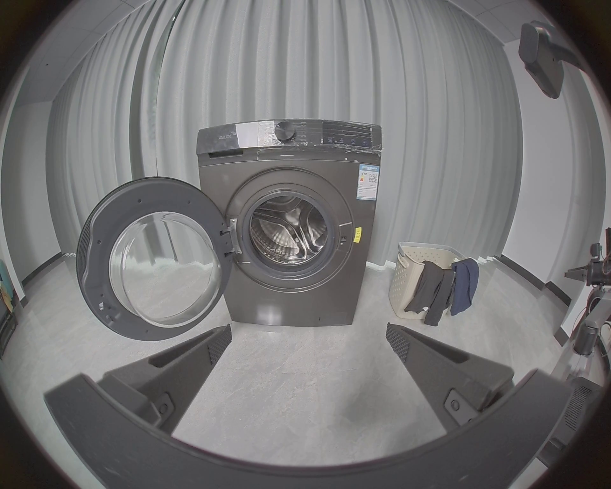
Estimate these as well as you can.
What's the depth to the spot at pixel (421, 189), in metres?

1.085 m.

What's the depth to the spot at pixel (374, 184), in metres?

0.485 m.

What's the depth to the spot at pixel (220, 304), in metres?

0.850 m.

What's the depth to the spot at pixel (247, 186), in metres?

0.499 m.

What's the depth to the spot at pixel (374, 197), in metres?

0.501 m.

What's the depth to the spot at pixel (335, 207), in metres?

0.525 m.

